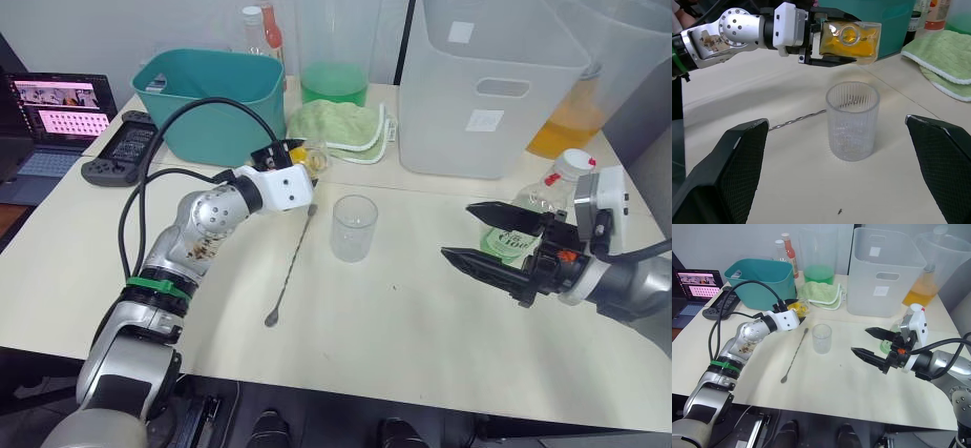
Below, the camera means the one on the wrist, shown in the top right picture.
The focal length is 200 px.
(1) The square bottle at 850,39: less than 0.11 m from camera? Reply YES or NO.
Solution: NO
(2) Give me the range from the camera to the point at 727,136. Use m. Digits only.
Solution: 0.072
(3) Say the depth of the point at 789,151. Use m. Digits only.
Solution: 0.313
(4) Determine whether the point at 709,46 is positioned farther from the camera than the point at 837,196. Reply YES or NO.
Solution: YES
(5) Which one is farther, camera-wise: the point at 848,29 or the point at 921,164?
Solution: point at 848,29
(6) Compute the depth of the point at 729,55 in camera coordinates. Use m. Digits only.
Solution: 0.315
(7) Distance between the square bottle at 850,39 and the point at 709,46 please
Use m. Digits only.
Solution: 0.208
